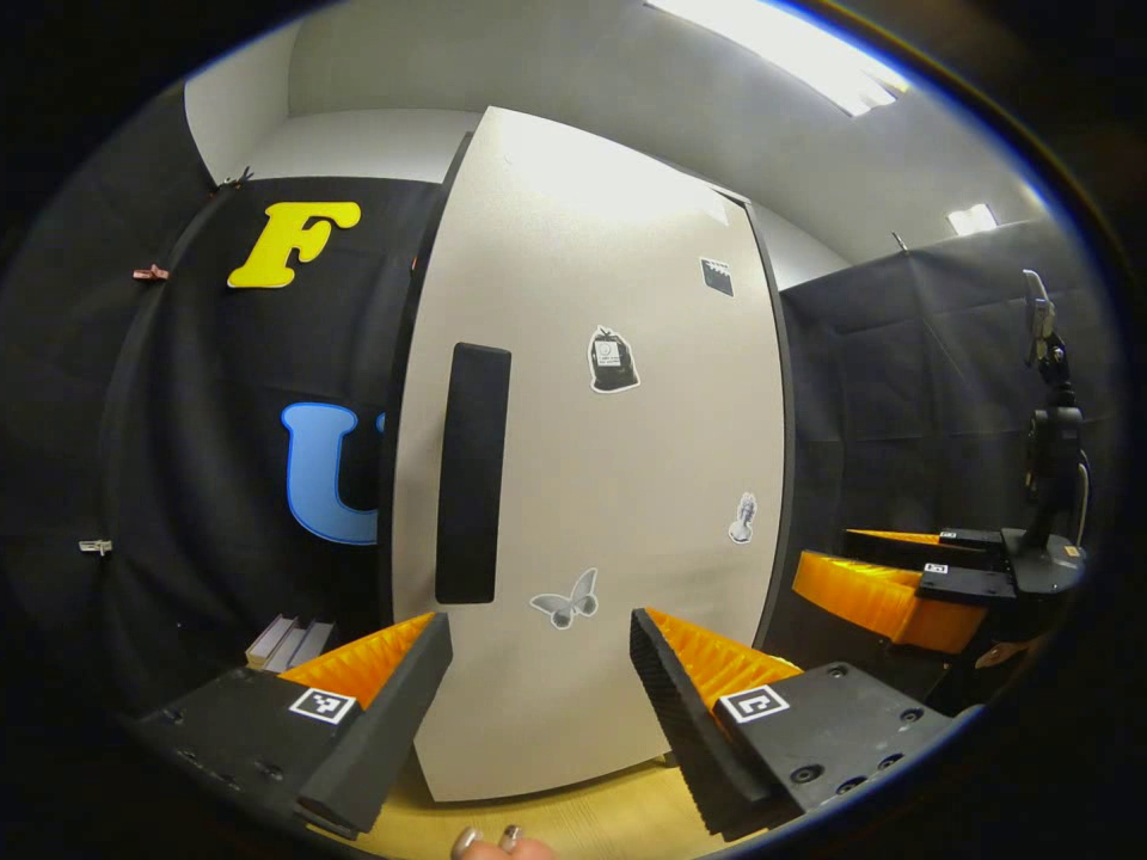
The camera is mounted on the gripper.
If a waterline drawn on the image rose steadily from its bottom edge, which of the butterfly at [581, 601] or the dark vertical handle would it reach first?
the butterfly
If the photo is rotated 90 degrees clockwise, which ends up farther right: the butterfly or the dark vertical handle?
the dark vertical handle
